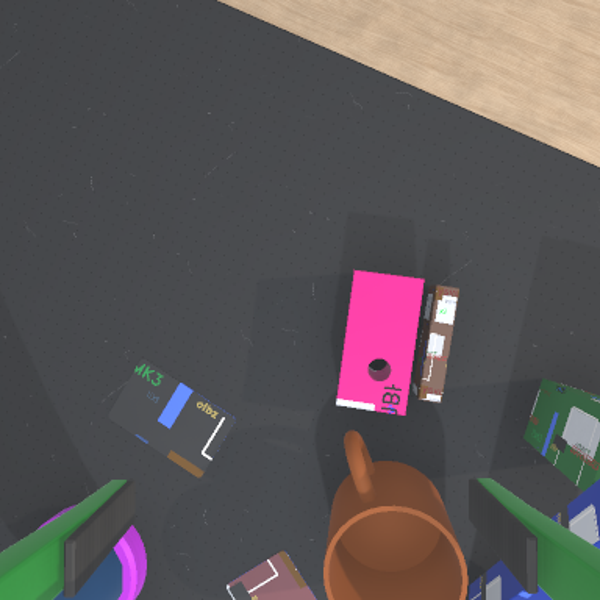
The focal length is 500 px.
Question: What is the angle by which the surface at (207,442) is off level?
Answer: 0°

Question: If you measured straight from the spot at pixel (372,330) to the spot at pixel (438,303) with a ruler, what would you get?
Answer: 46 millimetres

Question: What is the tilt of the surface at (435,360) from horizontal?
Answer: 1°

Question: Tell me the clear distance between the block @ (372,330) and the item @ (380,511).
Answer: 16 millimetres

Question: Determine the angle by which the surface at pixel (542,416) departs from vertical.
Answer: 0°

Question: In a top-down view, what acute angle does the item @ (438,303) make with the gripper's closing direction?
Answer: 81°

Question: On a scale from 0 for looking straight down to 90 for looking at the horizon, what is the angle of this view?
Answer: 7°

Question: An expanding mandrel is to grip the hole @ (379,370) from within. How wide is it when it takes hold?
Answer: 15 millimetres

